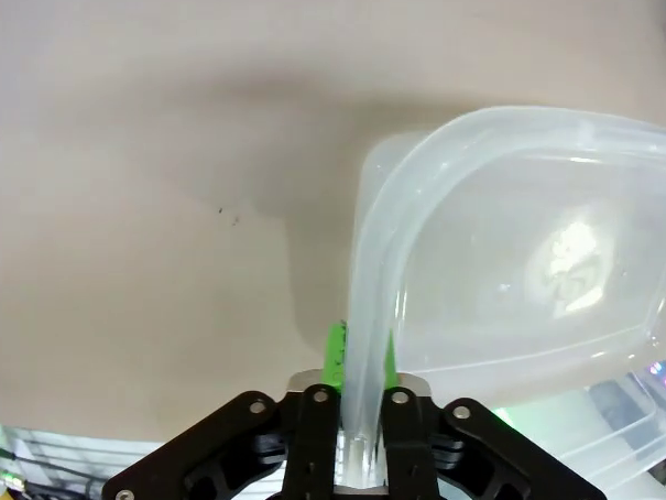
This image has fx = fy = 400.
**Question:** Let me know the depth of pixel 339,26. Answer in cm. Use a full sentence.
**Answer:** Pixel 339,26 has a depth from the camera of 14.7 cm.

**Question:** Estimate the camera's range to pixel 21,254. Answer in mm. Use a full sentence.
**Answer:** Seen from the camera, pixel 21,254 lies at a depth of 162 mm.

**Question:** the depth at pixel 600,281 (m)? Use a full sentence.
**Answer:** Seen from the camera, pixel 600,281 lies at a depth of 0.229 m.

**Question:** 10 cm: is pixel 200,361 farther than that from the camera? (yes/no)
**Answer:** Yes.

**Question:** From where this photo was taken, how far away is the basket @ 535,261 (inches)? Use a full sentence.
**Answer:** The camera sees the basket @ 535,261 at a depth of 8.3 in.

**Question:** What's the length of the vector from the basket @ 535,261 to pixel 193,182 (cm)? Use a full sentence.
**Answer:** distance from the basket @ 535,261 to pixel 193,182 is roughly 18.8 cm

